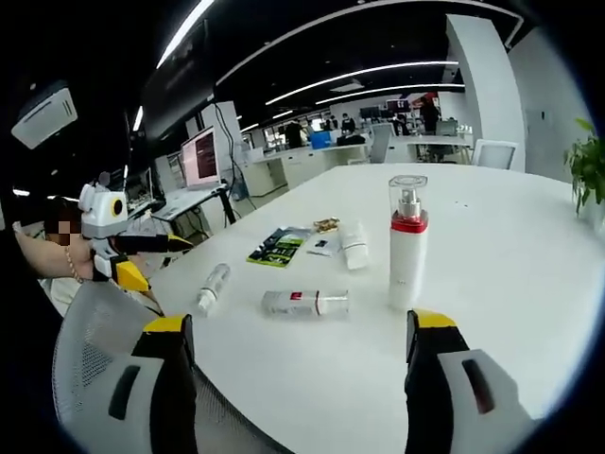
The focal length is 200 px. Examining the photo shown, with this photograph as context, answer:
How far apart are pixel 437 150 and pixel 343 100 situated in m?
3.755

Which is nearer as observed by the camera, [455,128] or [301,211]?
[301,211]

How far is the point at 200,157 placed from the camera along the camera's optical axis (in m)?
0.730

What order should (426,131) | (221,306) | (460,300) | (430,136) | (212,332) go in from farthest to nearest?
(426,131) → (430,136) → (221,306) → (212,332) → (460,300)

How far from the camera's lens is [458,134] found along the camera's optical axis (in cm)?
242.4

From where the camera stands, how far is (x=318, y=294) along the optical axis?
0.851ft

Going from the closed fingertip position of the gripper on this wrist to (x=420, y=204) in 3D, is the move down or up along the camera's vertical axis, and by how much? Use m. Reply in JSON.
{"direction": "up", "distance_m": 0.078}

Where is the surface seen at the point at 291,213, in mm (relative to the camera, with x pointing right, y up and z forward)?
(-26, 47, 649)

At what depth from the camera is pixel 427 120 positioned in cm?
290.2

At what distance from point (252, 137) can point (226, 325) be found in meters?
5.719

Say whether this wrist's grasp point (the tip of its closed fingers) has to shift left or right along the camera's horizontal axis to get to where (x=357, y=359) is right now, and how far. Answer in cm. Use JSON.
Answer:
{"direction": "right", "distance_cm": 5.4}

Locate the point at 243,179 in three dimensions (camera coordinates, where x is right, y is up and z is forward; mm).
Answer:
(-1173, 1014, 3984)

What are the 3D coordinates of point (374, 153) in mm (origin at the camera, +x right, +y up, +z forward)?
(847, 834, 2032)

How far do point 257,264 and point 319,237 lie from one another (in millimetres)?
151

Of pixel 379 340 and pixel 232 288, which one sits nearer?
pixel 379 340

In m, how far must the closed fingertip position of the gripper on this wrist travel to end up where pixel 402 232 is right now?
0.116

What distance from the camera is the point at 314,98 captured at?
4.966 m

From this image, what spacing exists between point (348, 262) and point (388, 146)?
1.898m

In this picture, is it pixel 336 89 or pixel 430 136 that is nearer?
pixel 430 136

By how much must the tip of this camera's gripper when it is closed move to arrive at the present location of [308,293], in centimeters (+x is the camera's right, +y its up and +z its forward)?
(0.1, -3.5, 13.7)

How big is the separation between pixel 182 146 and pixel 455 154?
11.492ft

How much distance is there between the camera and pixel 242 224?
661 mm

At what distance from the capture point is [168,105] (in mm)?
566

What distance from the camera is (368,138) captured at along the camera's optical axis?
244.2cm

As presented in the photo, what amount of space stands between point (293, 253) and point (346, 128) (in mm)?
5313

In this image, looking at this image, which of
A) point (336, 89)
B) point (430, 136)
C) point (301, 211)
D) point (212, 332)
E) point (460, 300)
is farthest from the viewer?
point (336, 89)

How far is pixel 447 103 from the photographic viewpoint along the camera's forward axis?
3913 millimetres
